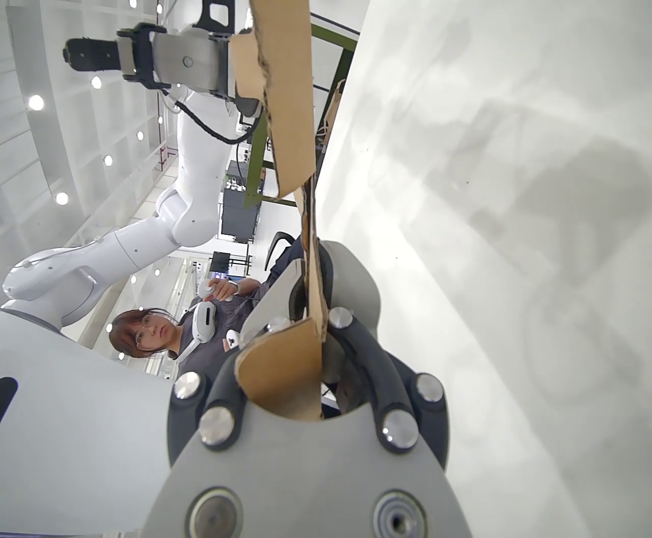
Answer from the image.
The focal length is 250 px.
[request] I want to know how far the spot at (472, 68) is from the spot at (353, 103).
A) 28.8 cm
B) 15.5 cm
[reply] A) 28.8 cm
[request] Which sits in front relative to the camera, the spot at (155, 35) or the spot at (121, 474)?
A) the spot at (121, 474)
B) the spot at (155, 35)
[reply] B) the spot at (155, 35)
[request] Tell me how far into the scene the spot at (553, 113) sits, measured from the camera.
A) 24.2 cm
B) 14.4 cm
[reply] B) 14.4 cm
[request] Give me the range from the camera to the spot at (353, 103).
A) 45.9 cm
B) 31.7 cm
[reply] A) 45.9 cm
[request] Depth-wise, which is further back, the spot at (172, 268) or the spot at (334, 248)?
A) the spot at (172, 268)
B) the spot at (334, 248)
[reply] A) the spot at (172, 268)
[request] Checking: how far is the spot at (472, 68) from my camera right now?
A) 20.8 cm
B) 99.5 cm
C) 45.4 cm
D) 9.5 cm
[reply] A) 20.8 cm
